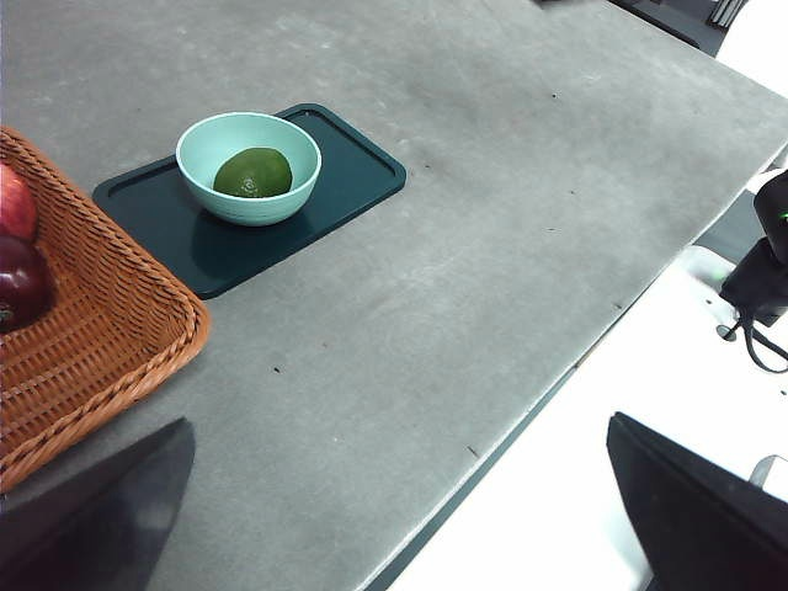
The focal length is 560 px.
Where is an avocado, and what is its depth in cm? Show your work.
Pixel: (253, 172)
Endpoints: (217, 172), (291, 172)
Apparent size = 291 - 217 = 74 px
Actual size ≈ 6.3 cm
Depth = focal length · actual size / apparent size = 560 · 6.3 / 74 = 47.7 cm
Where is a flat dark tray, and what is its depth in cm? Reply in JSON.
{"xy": [333, 186], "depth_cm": 56.0}
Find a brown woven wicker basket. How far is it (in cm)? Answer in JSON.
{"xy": [112, 333], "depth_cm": 40.9}
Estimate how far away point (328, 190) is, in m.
0.556
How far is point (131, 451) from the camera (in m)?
0.105
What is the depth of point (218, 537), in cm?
34.5
